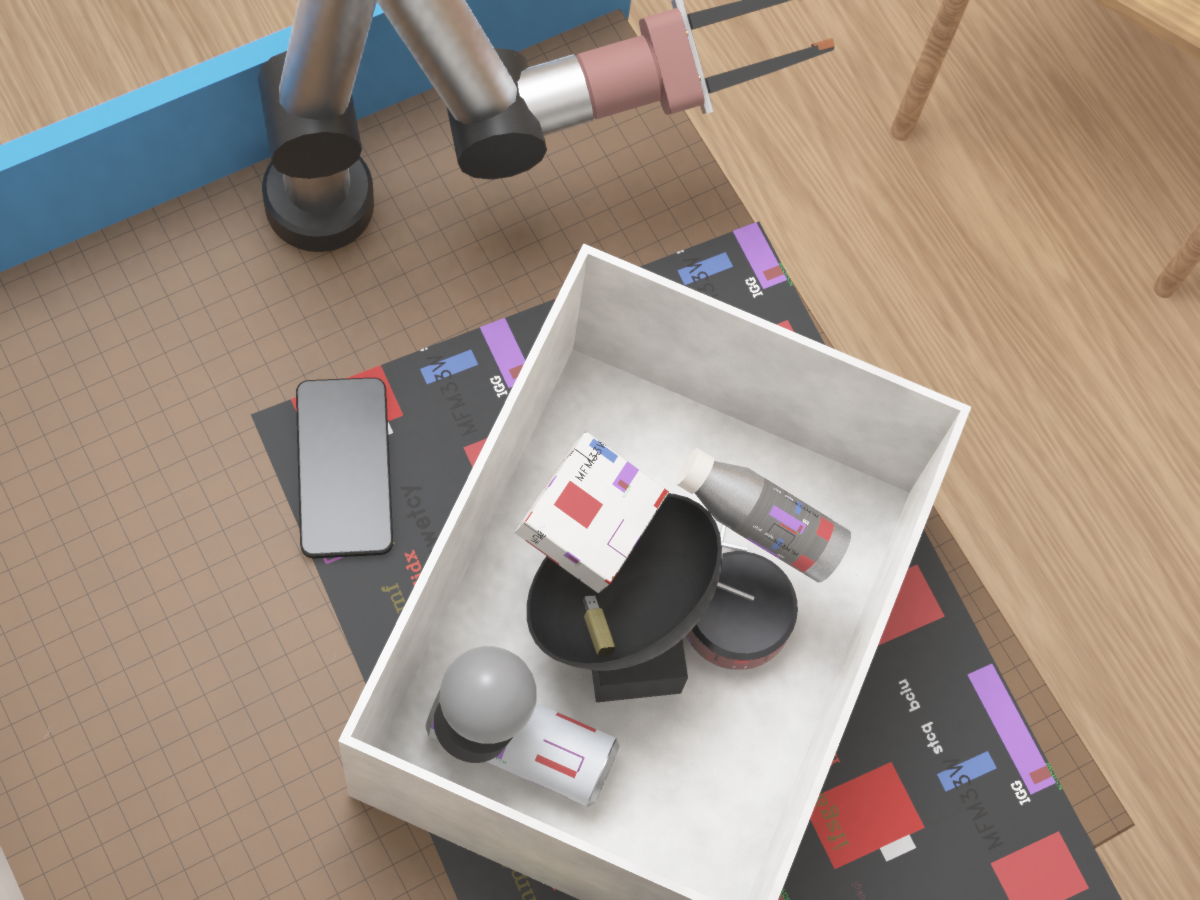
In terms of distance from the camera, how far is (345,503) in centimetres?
154.7

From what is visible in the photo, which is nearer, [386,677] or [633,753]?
[386,677]

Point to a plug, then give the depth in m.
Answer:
[598,627], 1.443 m

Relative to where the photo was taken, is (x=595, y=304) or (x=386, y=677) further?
(x=595, y=304)

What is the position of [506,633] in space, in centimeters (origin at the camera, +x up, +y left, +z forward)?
(-13.8, 7.0, 152.5)

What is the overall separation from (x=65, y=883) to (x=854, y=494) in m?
0.656

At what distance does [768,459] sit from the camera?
5.226ft

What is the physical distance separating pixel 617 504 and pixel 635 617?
8.5 centimetres

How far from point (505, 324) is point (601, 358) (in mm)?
83

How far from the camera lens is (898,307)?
247.5cm

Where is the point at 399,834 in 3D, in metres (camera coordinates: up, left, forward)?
(-0.278, 0.145, 1.468)

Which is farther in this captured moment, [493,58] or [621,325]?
[621,325]

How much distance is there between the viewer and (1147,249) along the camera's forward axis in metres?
2.531

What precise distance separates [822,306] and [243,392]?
1.048 metres

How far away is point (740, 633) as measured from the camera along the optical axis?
1.502 m

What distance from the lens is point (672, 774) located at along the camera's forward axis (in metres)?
1.495

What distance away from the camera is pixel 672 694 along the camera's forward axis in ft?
4.974

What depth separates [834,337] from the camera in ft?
8.048

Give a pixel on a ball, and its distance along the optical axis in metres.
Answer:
(488, 694), 1.362 metres
